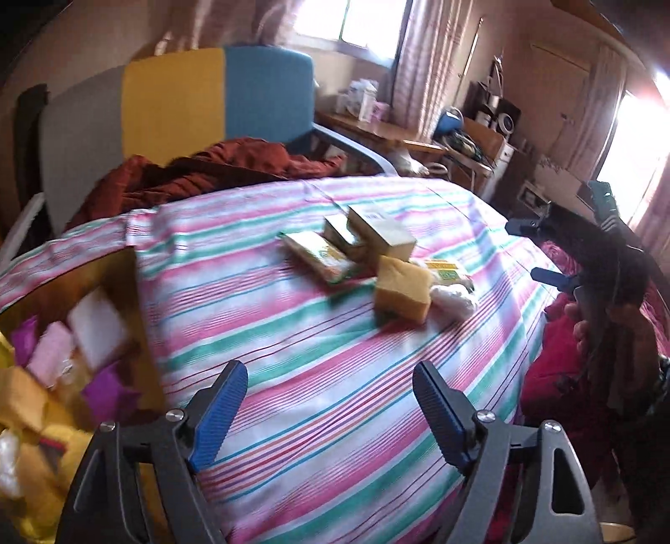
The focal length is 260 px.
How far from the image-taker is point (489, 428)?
0.063m

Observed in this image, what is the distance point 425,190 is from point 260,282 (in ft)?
1.748

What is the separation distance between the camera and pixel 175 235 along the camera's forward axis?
312 mm

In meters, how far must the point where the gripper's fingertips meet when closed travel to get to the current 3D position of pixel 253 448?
0.110

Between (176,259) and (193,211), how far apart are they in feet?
0.408

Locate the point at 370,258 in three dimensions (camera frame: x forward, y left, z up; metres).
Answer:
(0.339, -0.055, 0.045)

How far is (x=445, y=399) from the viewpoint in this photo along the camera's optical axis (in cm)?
8.5

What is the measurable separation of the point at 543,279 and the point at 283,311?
0.335m

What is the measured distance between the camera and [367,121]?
1150mm

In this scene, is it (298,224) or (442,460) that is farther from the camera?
(298,224)

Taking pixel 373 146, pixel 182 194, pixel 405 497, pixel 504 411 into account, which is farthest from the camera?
pixel 373 146

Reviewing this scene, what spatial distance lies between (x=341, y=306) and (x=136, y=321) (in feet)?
0.756

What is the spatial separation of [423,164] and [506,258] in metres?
1.039

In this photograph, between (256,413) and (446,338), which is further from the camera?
(446,338)

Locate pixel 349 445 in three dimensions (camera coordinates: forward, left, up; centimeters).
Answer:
(18.2, -1.6, -12.4)

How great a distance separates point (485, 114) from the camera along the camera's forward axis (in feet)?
5.316

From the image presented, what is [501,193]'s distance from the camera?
7.006 ft

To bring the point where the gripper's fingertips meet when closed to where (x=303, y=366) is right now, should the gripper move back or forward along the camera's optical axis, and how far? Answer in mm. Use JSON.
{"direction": "forward", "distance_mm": 99}

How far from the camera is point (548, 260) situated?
1.765ft

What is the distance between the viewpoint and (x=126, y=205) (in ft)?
1.321

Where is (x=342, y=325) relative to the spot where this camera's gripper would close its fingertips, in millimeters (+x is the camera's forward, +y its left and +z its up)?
(141, -14, -1)

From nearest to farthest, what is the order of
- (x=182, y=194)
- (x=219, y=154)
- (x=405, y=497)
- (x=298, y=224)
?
(x=405, y=497), (x=298, y=224), (x=182, y=194), (x=219, y=154)

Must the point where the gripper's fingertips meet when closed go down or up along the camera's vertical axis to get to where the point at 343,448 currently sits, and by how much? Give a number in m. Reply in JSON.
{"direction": "down", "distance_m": 0.091}

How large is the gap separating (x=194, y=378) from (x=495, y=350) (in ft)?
1.139

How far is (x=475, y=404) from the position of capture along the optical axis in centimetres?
22.4

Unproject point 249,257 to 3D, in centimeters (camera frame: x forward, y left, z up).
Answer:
(31.5, 10.2, 4.4)

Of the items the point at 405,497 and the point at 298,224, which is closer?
the point at 405,497
